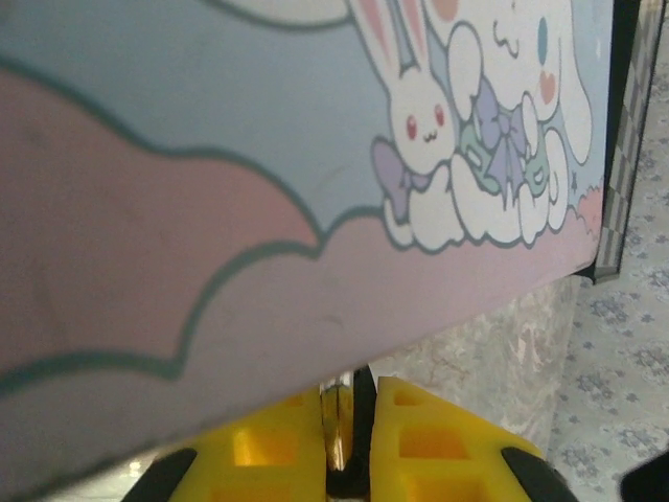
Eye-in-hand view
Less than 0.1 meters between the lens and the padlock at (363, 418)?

Yes.

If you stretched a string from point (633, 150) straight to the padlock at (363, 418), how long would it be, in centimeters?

56.4 centimeters.

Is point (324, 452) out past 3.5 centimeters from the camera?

Yes.

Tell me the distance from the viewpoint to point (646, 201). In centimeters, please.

60.0 centimeters.

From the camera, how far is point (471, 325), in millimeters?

287 millimeters.

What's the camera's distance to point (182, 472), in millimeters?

58 millimeters.

